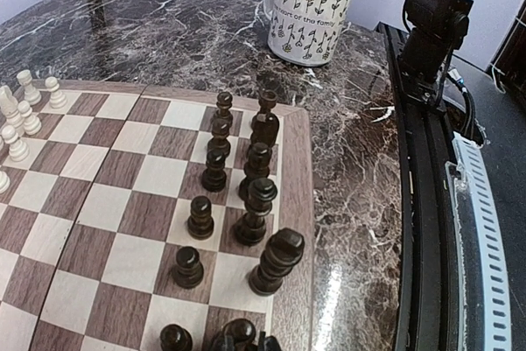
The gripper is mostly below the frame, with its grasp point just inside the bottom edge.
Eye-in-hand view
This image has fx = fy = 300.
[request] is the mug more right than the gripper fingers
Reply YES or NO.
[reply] YES
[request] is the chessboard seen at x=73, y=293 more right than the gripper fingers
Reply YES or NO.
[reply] NO
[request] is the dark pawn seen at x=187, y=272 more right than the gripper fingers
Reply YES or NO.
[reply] NO
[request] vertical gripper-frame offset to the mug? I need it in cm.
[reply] Shift 15.2 cm up to line up.
